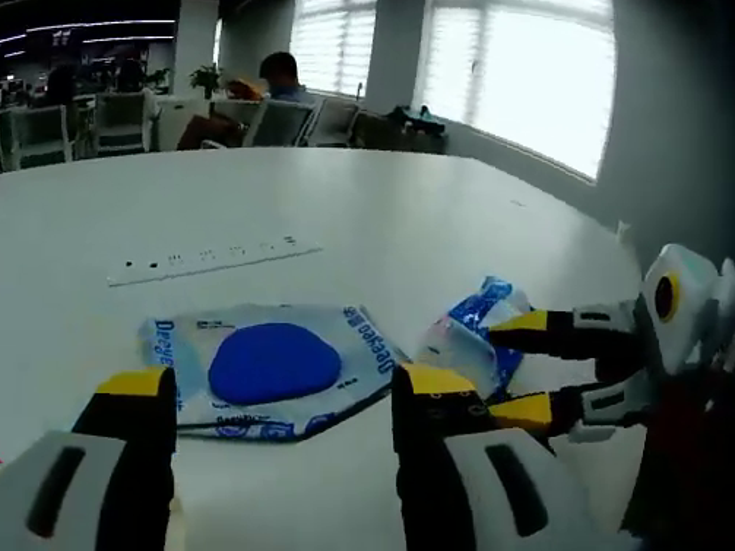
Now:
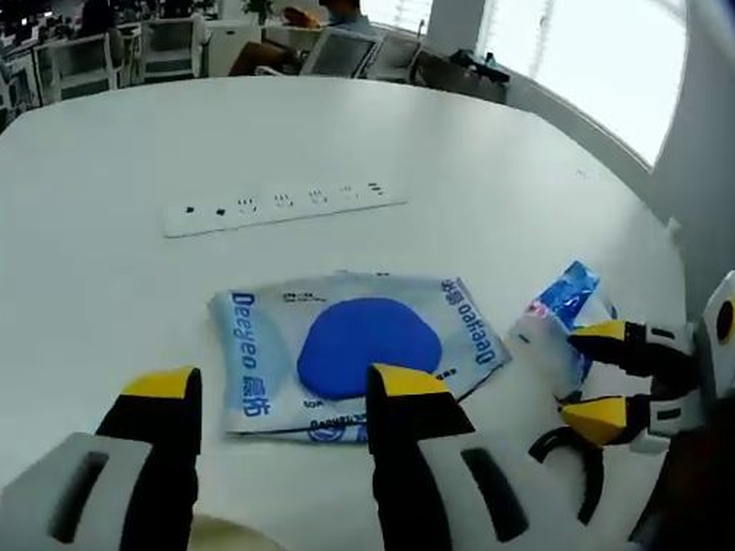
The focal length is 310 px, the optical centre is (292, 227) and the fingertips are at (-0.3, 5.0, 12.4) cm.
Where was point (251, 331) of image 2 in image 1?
[170, 349]
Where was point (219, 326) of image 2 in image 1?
[143, 346]
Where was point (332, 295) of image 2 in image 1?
[239, 323]
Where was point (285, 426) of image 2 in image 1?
[193, 421]
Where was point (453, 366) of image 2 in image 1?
[354, 375]
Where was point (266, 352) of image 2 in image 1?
[182, 365]
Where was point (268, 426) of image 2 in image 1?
[180, 421]
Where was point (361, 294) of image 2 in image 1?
[265, 321]
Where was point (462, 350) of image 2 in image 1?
[362, 361]
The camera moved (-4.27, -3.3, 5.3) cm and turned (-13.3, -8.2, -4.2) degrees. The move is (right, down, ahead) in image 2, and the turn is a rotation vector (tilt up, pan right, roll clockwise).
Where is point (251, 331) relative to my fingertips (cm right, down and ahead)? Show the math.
Match in image 1: (170, 349)
Lens distortion: too large to triangulate
Depth by eye ≈ 19.9 cm
Right of the camera ≈ -2.8 cm
Down from the camera ≈ 7.0 cm
Offset = (right, down, depth) − fingertips = (-2.8, 7.0, 19.9) − (-0.3, 5.0, 12.4) = (-2.5, 2.0, 7.5) cm
Between the fingers? no
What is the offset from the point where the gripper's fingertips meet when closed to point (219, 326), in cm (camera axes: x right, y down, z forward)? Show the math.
Match in image 1: (143, 346)
Lens distortion: too large to triangulate
Depth by eye ≈ 21.1 cm
Right of the camera ≈ -5.2 cm
Down from the camera ≈ 7.2 cm
Offset = (right, down, depth) − fingertips = (-5.2, 7.2, 21.1) − (-0.3, 5.0, 12.4) = (-4.9, 2.2, 8.7) cm
Between the fingers? no
